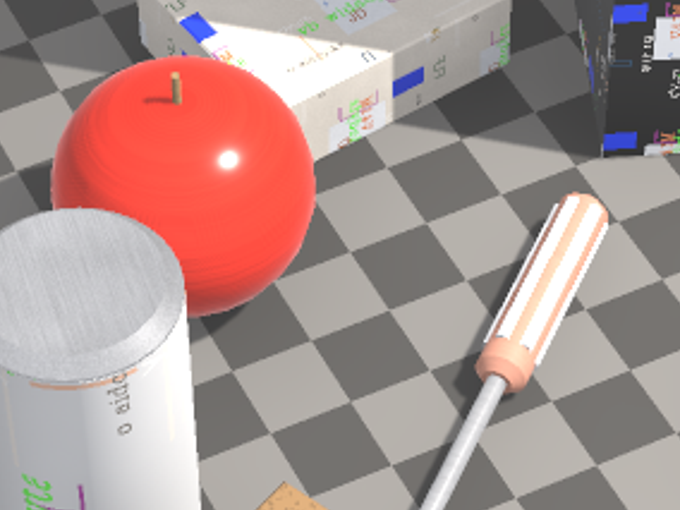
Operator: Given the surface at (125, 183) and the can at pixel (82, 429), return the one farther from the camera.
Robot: The surface at (125, 183)
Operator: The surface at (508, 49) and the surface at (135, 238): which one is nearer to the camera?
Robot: The surface at (135, 238)
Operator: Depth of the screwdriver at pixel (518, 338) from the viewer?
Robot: 86.9 cm
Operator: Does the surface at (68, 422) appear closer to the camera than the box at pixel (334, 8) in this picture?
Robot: Yes
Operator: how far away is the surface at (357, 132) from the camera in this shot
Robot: 93.7 cm
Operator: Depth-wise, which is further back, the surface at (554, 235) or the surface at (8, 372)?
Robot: The surface at (554, 235)
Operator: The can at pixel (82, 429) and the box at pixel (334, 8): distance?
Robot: 24.4 cm
